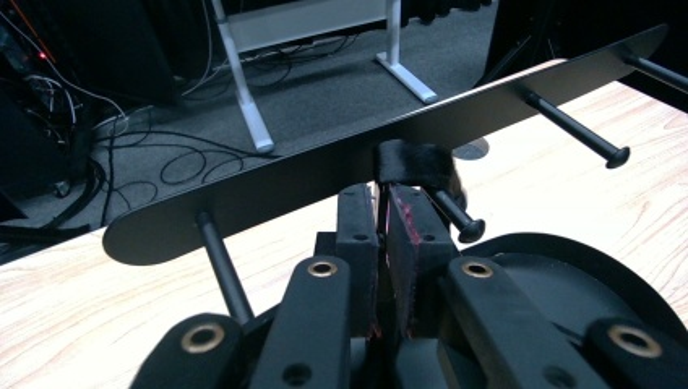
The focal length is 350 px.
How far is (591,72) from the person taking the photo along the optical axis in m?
0.15

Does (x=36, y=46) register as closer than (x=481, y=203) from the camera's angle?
No

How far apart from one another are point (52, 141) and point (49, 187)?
0.19 m

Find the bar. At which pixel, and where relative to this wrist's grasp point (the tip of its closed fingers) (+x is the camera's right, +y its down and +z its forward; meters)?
(284, 185), offset (-0.028, -0.010, -0.005)

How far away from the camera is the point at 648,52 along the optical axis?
167 mm

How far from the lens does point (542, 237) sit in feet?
0.90

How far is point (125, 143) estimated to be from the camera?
1490 millimetres

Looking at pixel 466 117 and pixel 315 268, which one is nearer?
pixel 315 268

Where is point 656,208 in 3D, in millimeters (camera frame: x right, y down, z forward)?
(288, 12, 322)

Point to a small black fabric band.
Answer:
(414, 162)

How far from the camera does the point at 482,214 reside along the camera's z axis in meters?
0.33

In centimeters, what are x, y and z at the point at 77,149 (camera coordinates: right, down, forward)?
(-102.7, -17.3, 134.2)

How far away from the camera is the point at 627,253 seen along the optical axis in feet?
0.96

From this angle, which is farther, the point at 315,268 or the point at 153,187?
the point at 153,187

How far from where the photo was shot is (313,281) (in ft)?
0.21

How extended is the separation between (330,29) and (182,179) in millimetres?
884

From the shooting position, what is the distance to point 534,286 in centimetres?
27.8

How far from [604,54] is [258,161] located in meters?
1.30

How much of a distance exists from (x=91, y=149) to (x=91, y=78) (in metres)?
0.34
